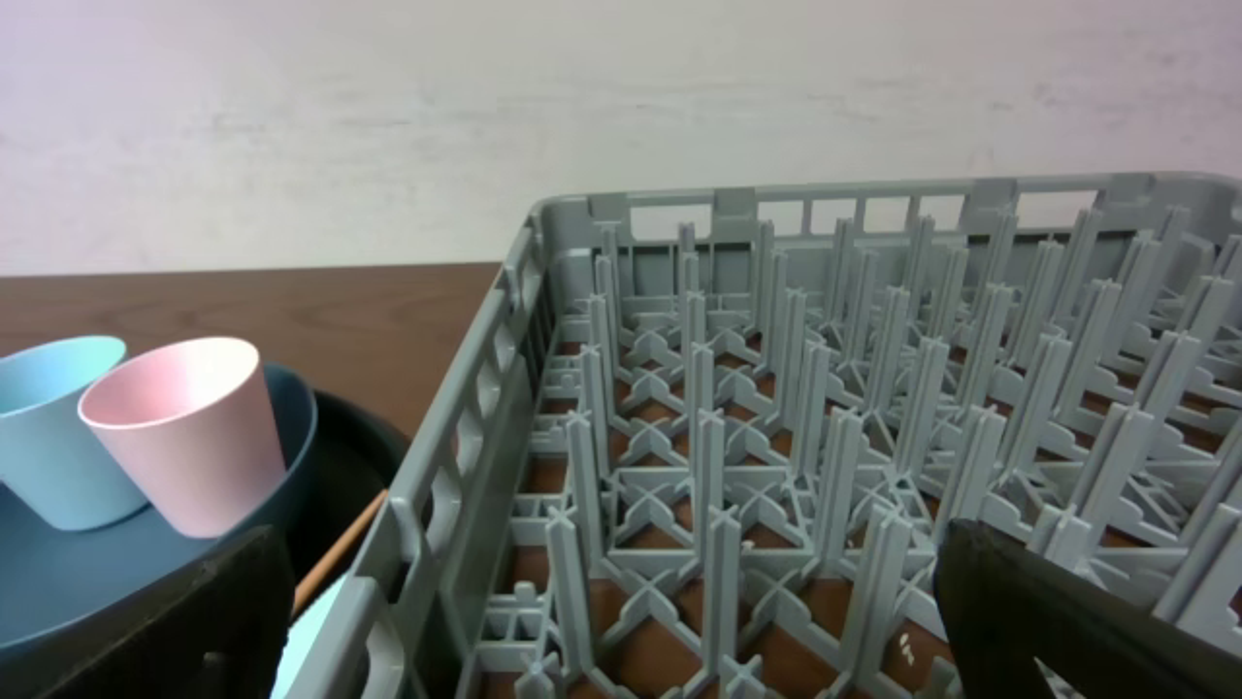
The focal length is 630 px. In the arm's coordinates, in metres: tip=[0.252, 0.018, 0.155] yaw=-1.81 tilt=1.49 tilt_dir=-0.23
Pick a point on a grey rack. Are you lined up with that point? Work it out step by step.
Grey rack: pixel (751, 391)
Where the gripper would land, going straight down: below the picture
Offset right in the picture ≈ 0.068 m
Offset up in the picture ≈ 0.256 m
Picture right, in the arm's axes = (cos(yaw), sin(yaw)) = (cos(-1.81), sin(-1.81)) = (-0.237, -0.972)
Picture up, in the arm's axes = (-sin(yaw), cos(yaw)) = (0.972, -0.237)
Move = offset right × picture right + offset up × picture up = 0.068 × (-0.237, -0.972) + 0.256 × (0.972, -0.237) = (0.233, -0.127) m
New position = tip + move = (0.252, 0.018) + (0.233, -0.127) = (0.485, -0.109) m
Length of the move = √(0.233² + (-0.127)²) = 0.265 m
Lined up (within 0.02 m)? 0.265 ≥ 0.02, so no
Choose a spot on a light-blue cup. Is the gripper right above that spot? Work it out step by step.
Light-blue cup: pixel (63, 474)
Where the gripper would land, going straight down: below the picture
Offset right in the picture ≈ -0.285 m
Offset up in the picture ≈ 0.169 m
Picture right, in the arm's axes = (cos(yaw), sin(yaw)) = (cos(-1.81), sin(-1.81)) = (-0.237, -0.972)
Picture up, in the arm's axes = (-sin(yaw), cos(yaw)) = (0.972, -0.237)
Move = offset right × picture right + offset up × picture up = -0.285 × (-0.237, -0.972) + 0.169 × (0.972, -0.237) = (0.232, 0.237) m
New position = tip + move = (0.252, 0.018) + (0.232, 0.237) = (0.484, 0.255) m
Length of the move = √(0.232² + 0.237²) = 0.332 m
Lined up (within 0.02 m)? 0.332 ≥ 0.02, so no
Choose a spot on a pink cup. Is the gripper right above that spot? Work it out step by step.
Pink cup: pixel (222, 449)
Where the gripper would land, going straight down: below the picture
Offset right in the picture ≈ -0.190 m
Offset up in the picture ≈ 0.159 m
Picture right, in the arm's axes = (cos(yaw), sin(yaw)) = (cos(-1.81), sin(-1.81)) = (-0.237, -0.972)
Picture up, in the arm's axes = (-sin(yaw), cos(yaw)) = (0.972, -0.237)
Move = offset right × picture right + offset up × picture up = -0.190 × (-0.237, -0.972) + 0.159 × (0.972, -0.237) = (0.200, 0.147) m
New position = tip + move = (0.252, 0.018) + (0.200, 0.147) = (0.452, 0.165) m
Length of the move = √(0.200² + 0.147²) = 0.248 m
Lined up (within 0.02 m)? 0.248 ≥ 0.02, so no
